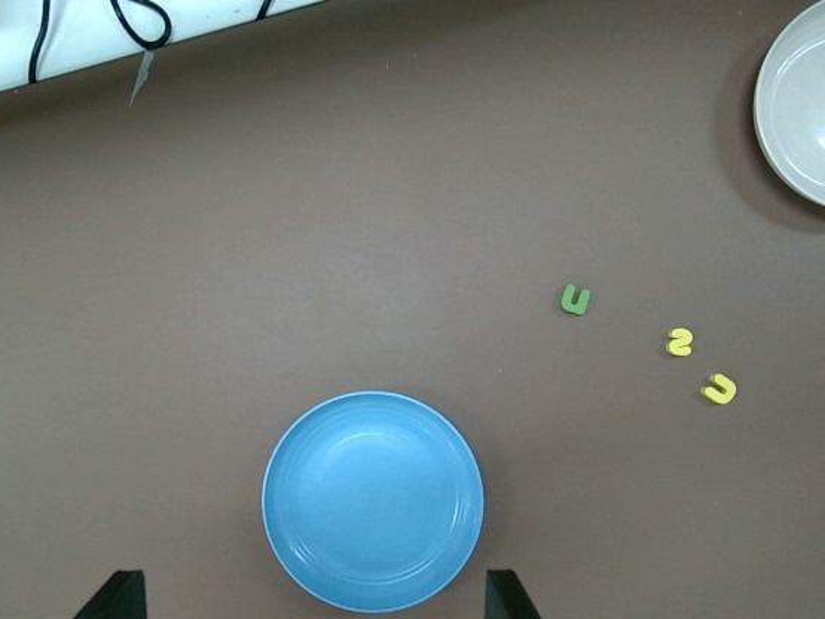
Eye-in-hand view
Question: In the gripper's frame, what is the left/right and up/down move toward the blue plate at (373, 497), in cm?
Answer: Right 2.8cm and down 9.3cm.

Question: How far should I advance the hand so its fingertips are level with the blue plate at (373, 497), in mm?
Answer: Approximately 361mm.

